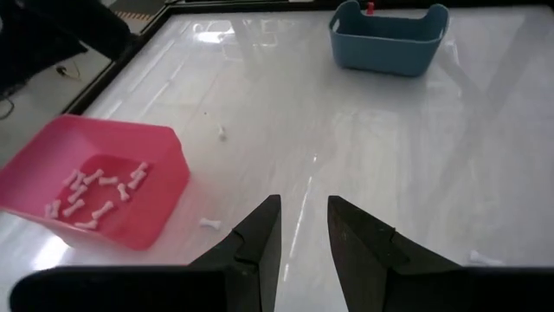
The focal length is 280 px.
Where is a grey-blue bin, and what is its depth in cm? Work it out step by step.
Pixel: (385, 44)
Edge pixels: (331, 35), (440, 41)
Size in pixels = √((440 - 331)² + (41 - 35)²) = 109 px
Actual size ≈ 13.7 cm
Distance = focal length · actual size / size in pixels = 280 · 13.7 / 109 = 35.2 cm
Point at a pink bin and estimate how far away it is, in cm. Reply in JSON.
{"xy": [85, 144], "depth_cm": 37.5}
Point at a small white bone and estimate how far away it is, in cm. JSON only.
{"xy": [212, 224], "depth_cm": 30.1}
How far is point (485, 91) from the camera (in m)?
0.362
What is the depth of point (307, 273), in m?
0.258
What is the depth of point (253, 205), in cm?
30.9
